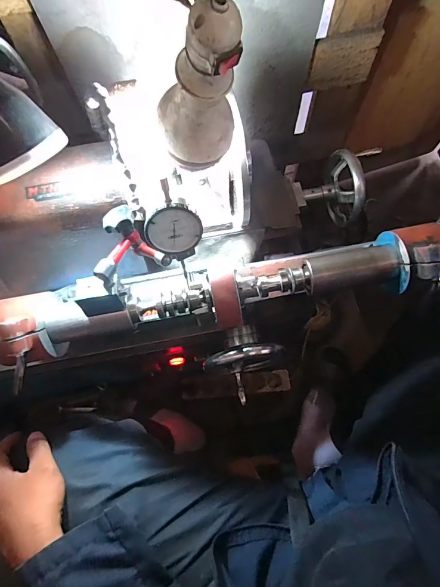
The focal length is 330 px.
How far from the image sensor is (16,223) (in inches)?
18.30

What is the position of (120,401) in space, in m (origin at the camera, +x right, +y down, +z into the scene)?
(-0.253, 0.276, 0.849)

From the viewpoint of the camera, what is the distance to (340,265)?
15.70 inches

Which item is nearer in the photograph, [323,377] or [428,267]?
[428,267]

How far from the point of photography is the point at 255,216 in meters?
0.545

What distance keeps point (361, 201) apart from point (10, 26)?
618 millimetres

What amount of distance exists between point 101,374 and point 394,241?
2.173 feet

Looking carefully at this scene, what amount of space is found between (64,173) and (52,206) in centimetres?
4.6

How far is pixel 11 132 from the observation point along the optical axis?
0.293 metres

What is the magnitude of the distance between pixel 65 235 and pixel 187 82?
350 mm

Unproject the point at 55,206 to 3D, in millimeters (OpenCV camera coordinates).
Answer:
(-218, -115, 439)

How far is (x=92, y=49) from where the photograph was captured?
1.791 feet

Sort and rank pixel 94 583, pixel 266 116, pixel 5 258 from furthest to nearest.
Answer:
pixel 266 116
pixel 5 258
pixel 94 583

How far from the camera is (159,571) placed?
370 millimetres

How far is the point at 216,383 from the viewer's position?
2.854 ft

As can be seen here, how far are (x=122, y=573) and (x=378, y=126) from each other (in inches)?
51.88

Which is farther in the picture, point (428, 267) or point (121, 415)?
point (121, 415)

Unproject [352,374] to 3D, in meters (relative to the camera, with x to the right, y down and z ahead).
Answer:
(0.336, 0.207, 0.846)

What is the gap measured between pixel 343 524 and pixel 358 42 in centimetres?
79.1

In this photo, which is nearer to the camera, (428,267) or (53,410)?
(428,267)

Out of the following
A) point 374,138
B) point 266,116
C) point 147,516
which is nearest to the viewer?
point 147,516

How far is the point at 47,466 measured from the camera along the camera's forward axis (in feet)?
1.242

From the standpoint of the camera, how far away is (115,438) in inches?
18.43
